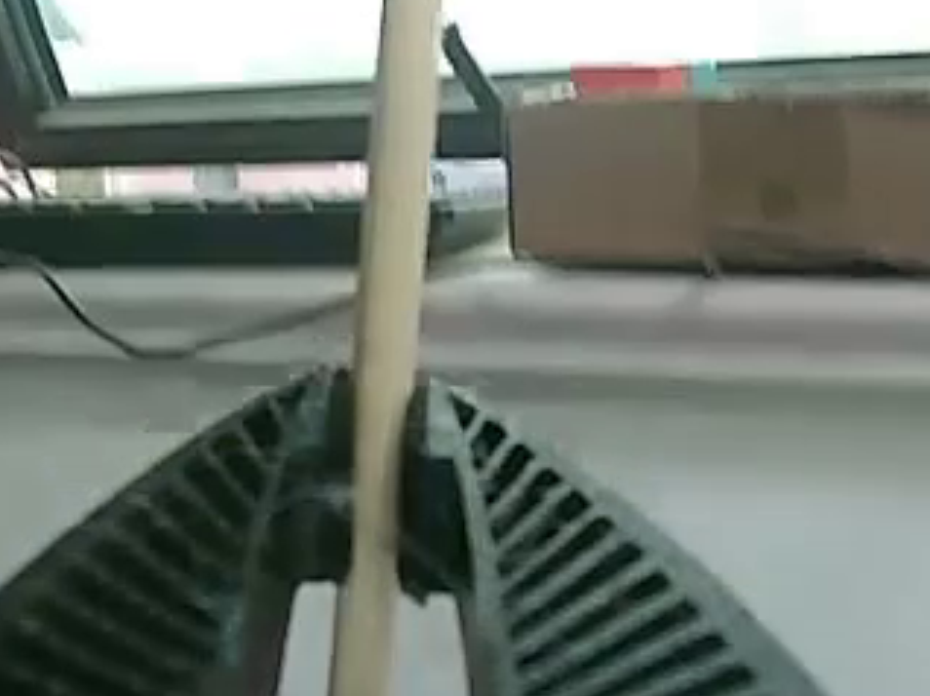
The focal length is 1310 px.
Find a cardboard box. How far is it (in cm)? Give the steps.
Pixel: (840, 185)
Opposite edges: (845, 92), (852, 273)
Apparent size = sqrt((852 - 845)^2 + (273 - 92)^2) = 181 px
Actual size: about 5.2 cm
Distance from the camera = focal length * actual size / apparent size = 1310 * 5.2 / 181 = 37.6 cm
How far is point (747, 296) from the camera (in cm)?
38.3
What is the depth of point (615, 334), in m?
0.400
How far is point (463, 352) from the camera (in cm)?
42.2
